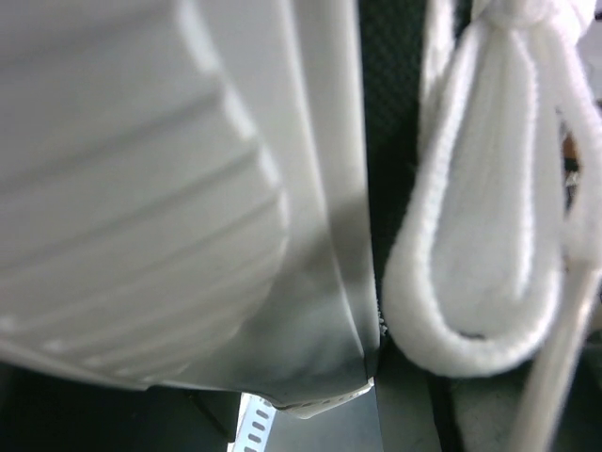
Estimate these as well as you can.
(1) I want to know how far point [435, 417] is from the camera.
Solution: 2.9 centimetres
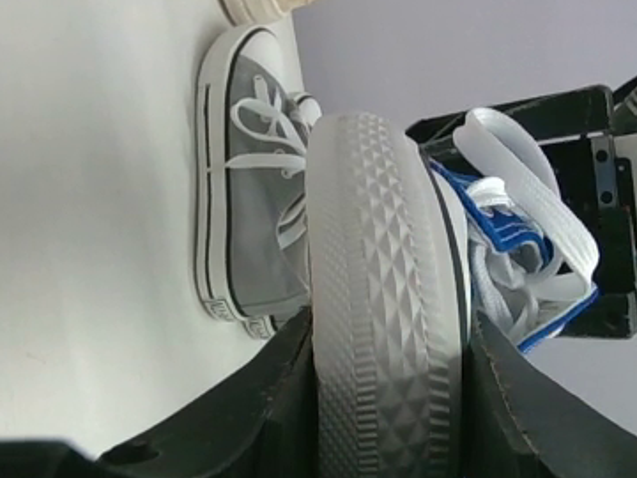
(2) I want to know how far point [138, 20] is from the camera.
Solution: 47.7 centimetres
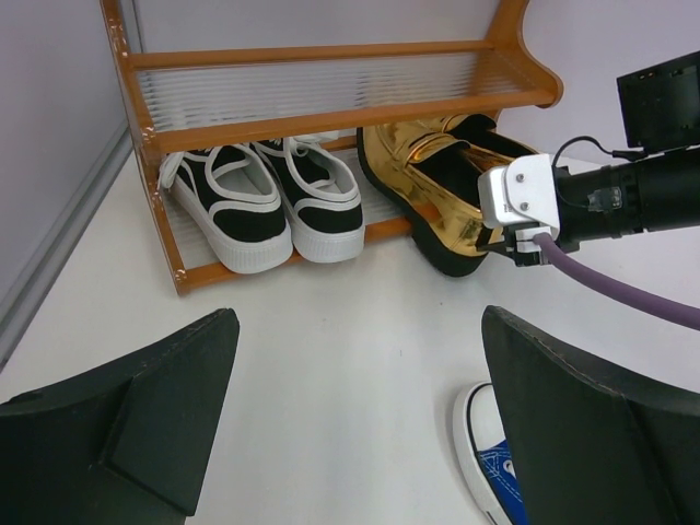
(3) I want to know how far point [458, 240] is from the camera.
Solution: 48.1 centimetres
